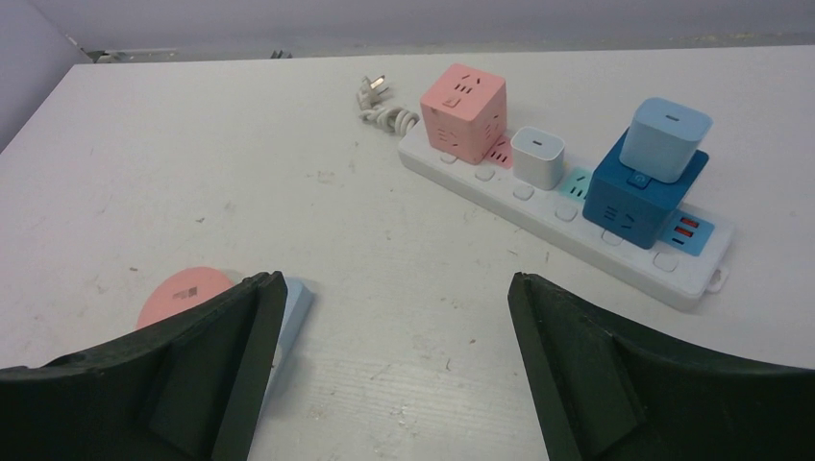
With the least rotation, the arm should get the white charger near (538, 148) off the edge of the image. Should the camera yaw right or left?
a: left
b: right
a: left
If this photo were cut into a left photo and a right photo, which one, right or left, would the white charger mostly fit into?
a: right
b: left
a: right
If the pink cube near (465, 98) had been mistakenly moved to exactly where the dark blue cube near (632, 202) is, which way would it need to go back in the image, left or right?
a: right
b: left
b: left
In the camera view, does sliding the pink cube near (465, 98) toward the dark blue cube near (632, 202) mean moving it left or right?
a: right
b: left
a: right
